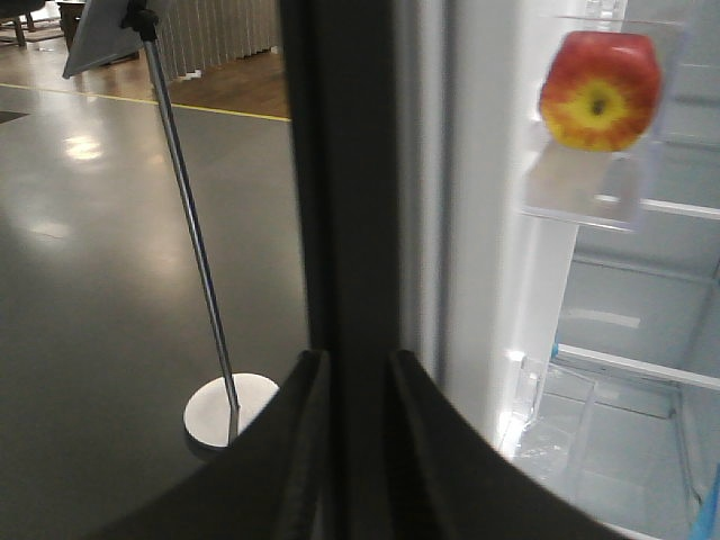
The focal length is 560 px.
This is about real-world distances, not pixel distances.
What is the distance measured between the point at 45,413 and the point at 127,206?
1413 mm

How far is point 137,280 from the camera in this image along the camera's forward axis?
7.203 feet

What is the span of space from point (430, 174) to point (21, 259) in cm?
263.6

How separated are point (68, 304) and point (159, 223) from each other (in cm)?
65.7

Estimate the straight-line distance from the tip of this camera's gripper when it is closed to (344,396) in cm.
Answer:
2.4

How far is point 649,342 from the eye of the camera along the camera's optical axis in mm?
1134

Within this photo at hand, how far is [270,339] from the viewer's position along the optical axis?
1865mm

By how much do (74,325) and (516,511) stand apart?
215.0cm

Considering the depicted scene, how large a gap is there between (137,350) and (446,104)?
1.87 meters

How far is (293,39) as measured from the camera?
5.26 inches

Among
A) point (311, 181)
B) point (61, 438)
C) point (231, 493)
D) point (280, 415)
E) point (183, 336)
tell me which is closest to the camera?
point (231, 493)

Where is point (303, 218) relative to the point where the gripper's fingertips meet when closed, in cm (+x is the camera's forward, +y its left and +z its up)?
(2.7, 1.4, 3.9)

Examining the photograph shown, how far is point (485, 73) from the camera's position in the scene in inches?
5.64

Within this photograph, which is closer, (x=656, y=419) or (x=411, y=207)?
(x=411, y=207)

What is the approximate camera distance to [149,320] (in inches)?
77.70

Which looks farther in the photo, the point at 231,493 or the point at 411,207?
the point at 411,207

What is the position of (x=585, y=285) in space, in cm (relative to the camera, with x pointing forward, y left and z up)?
(112.8, -46.3, -6.4)

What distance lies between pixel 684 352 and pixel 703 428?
0.635 feet

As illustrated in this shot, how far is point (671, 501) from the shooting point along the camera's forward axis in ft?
3.27

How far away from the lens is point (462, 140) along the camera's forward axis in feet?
0.50

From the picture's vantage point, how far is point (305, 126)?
141mm

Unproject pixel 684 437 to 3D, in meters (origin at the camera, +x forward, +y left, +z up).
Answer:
(1.012, -0.594, -0.332)

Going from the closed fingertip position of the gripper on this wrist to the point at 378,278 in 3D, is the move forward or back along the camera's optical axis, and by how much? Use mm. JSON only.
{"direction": "forward", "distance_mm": 30}

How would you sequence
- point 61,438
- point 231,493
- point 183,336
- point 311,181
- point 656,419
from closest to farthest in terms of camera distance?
point 231,493 < point 311,181 < point 656,419 < point 61,438 < point 183,336

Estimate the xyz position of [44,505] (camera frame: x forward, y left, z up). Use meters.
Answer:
(1.330, 0.739, -0.599)

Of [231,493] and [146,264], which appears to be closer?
[231,493]

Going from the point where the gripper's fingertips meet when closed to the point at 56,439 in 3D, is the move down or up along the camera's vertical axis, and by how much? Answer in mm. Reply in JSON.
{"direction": "down", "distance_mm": 470}
